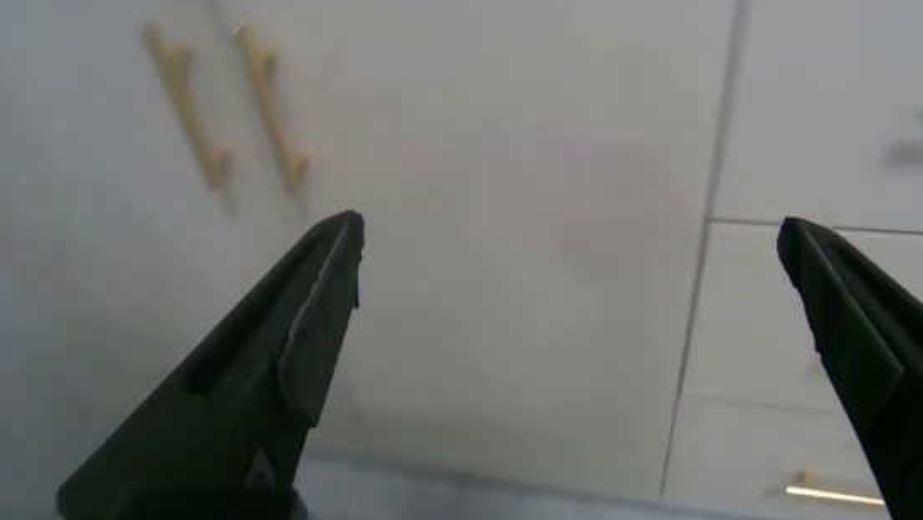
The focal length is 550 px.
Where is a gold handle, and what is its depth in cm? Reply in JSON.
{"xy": [258, 54], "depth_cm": 38.7}
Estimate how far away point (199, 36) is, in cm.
38.7
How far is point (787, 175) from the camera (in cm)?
36.7
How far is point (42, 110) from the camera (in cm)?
44.9
